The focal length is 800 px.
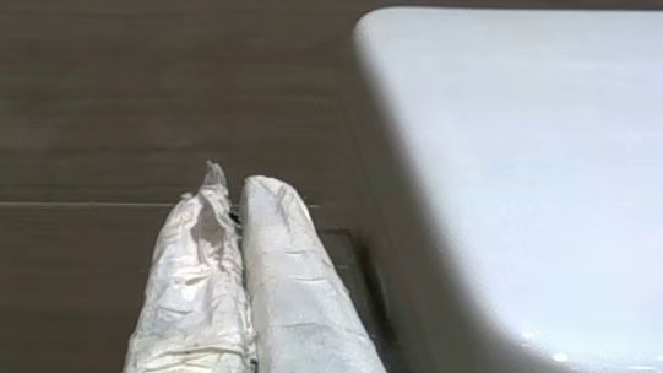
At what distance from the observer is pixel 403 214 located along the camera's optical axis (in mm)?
228

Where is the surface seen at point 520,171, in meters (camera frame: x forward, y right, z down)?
(0.227, 0.048, -0.004)

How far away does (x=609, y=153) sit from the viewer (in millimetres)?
243

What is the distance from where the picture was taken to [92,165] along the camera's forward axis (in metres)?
0.44

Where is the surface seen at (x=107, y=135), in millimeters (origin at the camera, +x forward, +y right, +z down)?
(427, -124, -29)

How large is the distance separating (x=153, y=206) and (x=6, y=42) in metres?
0.13

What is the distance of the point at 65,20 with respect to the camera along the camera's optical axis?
382 mm

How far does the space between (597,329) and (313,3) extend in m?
0.26

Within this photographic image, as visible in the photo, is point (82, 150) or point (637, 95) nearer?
point (637, 95)

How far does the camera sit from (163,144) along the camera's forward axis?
43.7cm

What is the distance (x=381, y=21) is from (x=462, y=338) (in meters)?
0.14

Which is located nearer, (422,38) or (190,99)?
(422,38)

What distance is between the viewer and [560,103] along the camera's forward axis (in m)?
0.26

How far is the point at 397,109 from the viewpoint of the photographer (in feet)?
0.81

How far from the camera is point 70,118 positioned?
0.42 meters
